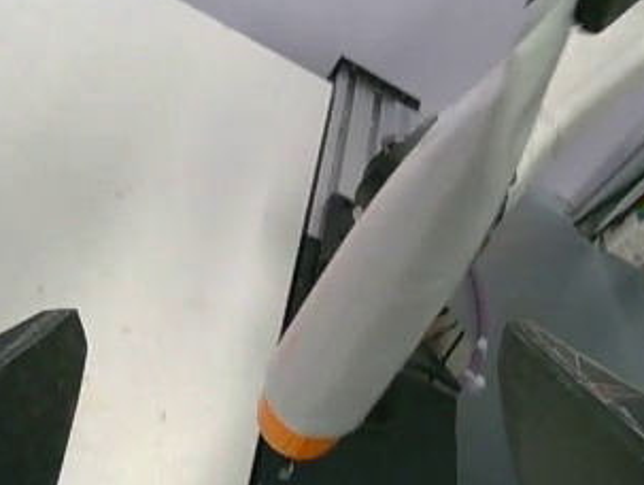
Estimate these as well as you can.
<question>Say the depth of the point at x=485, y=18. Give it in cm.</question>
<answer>Approx. 78 cm</answer>
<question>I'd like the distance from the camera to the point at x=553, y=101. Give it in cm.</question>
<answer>Approx. 49 cm</answer>
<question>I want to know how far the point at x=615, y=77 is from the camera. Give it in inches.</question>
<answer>Approx. 19 in</answer>
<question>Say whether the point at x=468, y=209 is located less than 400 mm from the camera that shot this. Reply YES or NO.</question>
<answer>YES</answer>
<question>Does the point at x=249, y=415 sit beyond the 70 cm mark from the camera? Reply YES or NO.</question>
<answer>NO</answer>
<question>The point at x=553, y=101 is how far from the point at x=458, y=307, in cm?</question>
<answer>Approx. 22 cm</answer>
